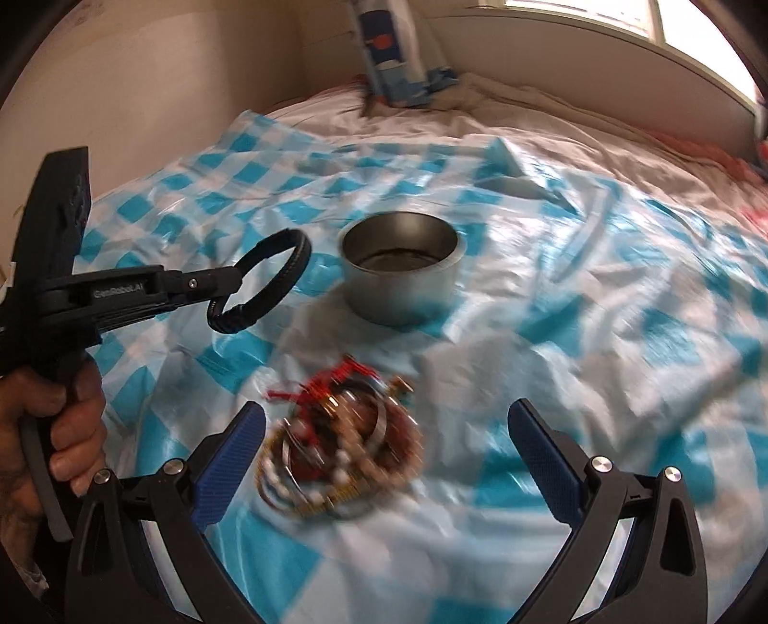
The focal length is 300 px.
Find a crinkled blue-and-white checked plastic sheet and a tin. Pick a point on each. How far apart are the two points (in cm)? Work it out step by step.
Crinkled blue-and-white checked plastic sheet: pixel (599, 298), depth: about 19.0 cm
Tin: pixel (402, 298), depth: about 20.4 cm
Difference in the image plane: about 15.9 cm
Depth difference = 20.4 - 19.0 = 1.4 cm
Total distance = sqrt(difference in the image plane^2 + depth difference^2) = sqrt(15.9^2 + 1.4^2) = 16.0 cm
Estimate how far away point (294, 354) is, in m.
0.21
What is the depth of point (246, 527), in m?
0.11
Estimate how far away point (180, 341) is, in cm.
24.5
